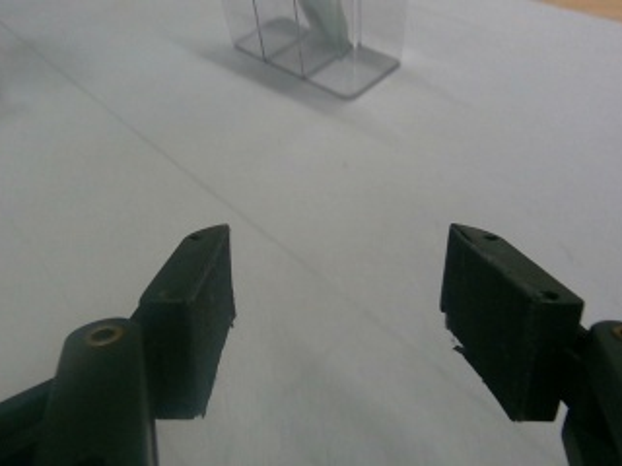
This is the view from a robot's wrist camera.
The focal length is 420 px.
distance camera point (224, 35)
[cm] Digits only.
35.0

What depth would a depth sensor at the camera report for point (370, 113)? [cm] Digits only.
26.9

Compare the depth of point (545, 340) and point (37, 371); which is closer to the camera?
point (545, 340)

Estimate the real-world distance between point (545, 340) and point (370, 113). [cm] Digits only.
21.9

Can you tell how far point (304, 253) is from the camera? [cm] Digits only.
20.7

Can you measure point (304, 253) to point (224, 35)? [cm] Digits only.
23.7

Could you work out the distance between point (37, 371) and point (366, 127)? [cm] Digits only.
21.4

